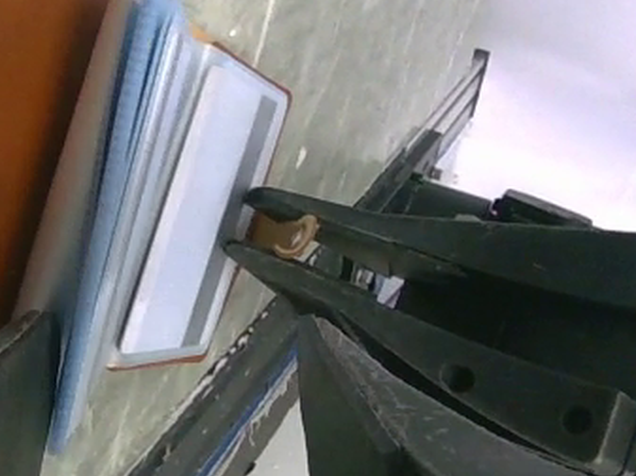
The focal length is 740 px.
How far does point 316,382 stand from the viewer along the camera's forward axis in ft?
0.409

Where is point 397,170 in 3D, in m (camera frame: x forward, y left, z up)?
(0.542, -0.055, 0.048)

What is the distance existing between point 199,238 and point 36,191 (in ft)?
0.231

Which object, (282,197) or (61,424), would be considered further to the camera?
(282,197)

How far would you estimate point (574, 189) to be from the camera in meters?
0.805

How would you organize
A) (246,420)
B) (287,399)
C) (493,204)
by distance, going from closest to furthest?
(246,420), (287,399), (493,204)

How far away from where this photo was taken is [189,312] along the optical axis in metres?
0.236

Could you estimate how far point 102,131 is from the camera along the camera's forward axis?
14.5 cm

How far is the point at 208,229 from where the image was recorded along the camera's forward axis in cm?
22.8

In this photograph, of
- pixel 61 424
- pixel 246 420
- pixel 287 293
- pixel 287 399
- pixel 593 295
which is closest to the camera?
pixel 61 424

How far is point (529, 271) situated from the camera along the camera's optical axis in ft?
0.741

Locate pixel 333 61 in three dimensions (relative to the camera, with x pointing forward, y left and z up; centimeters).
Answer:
(33.5, -0.6, 7.9)

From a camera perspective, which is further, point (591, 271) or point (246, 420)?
point (246, 420)

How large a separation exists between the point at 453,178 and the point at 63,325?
0.720m

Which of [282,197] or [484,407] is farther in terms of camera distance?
[282,197]

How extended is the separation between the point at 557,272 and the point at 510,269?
0.042 ft

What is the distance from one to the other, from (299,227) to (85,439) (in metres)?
0.096

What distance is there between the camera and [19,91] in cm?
14.4

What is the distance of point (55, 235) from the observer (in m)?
0.151

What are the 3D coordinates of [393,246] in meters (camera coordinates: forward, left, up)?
(0.237, -0.023, -0.003)

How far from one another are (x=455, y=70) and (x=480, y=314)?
437mm

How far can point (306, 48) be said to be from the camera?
11.78 inches
